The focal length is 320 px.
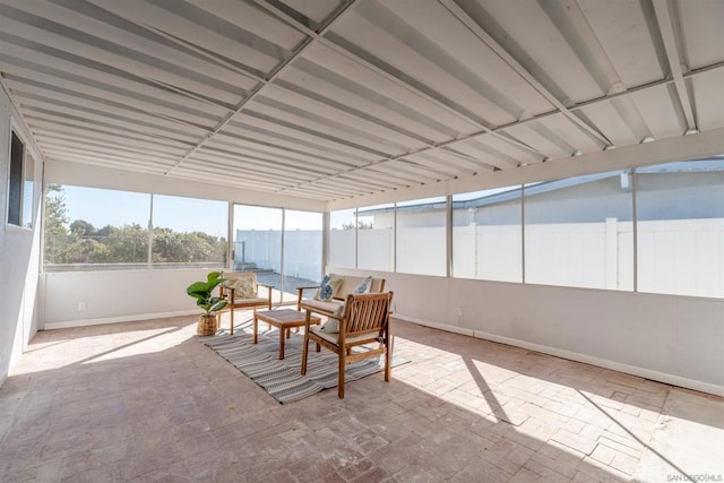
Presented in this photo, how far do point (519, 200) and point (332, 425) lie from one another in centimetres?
389

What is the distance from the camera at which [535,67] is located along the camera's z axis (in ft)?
7.31

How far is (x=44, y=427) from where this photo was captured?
230 centimetres

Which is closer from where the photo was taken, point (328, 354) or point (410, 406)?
point (410, 406)

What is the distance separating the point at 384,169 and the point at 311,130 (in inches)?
67.8

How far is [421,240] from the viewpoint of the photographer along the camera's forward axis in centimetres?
601

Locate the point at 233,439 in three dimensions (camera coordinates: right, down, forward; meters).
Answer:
(-0.88, 1.35, 2.20)

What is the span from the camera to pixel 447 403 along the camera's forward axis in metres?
2.77

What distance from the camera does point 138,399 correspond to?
273 cm

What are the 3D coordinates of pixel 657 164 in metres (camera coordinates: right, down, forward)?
(3.20, -0.83, 3.48)

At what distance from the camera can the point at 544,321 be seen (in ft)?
13.9

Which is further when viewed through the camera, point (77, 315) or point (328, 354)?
point (77, 315)

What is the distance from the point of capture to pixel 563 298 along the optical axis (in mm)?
4102

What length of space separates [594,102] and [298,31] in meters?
2.39

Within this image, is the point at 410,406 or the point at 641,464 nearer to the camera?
the point at 641,464

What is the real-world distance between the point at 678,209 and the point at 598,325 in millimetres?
1483

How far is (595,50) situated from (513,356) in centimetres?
335

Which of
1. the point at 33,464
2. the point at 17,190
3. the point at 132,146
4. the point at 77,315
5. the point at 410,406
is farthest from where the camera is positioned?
the point at 77,315

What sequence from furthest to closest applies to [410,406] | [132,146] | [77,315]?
1. [77,315]
2. [132,146]
3. [410,406]

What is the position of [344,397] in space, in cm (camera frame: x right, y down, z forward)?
(-16, 138, 285)

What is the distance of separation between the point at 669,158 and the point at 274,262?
22.1 feet

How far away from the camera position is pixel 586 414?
104 inches

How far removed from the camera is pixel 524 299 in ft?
14.6
